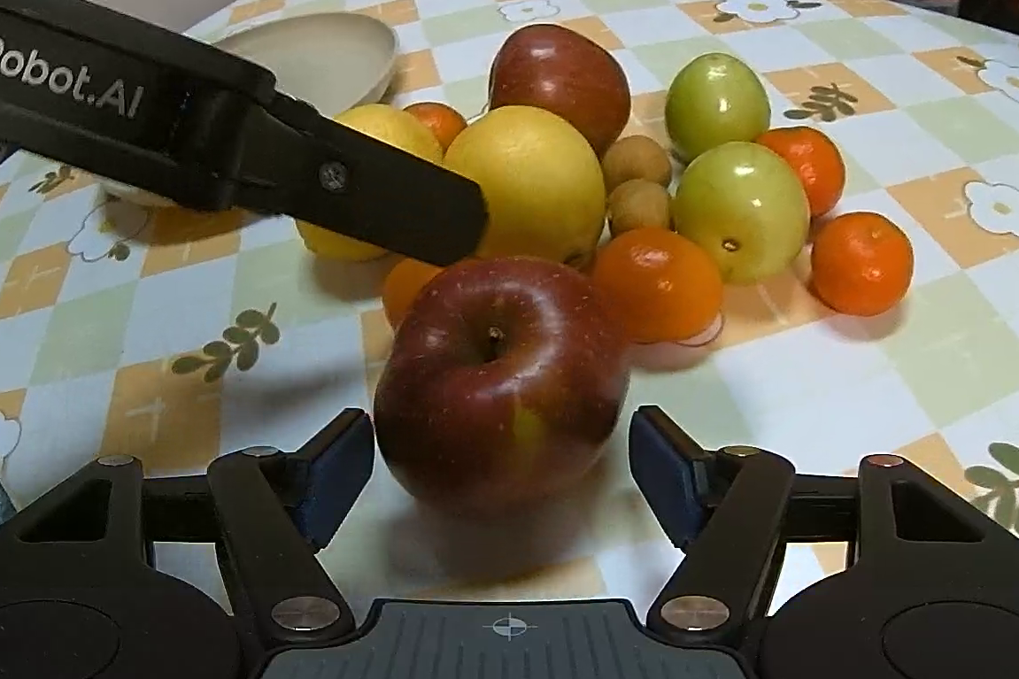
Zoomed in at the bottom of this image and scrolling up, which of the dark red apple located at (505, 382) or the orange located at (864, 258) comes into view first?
the dark red apple

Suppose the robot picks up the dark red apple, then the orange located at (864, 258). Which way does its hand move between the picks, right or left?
right

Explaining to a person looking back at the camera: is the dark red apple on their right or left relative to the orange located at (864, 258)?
right

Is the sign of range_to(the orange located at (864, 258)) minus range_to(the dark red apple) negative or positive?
positive

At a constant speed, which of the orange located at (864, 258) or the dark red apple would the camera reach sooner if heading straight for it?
the dark red apple

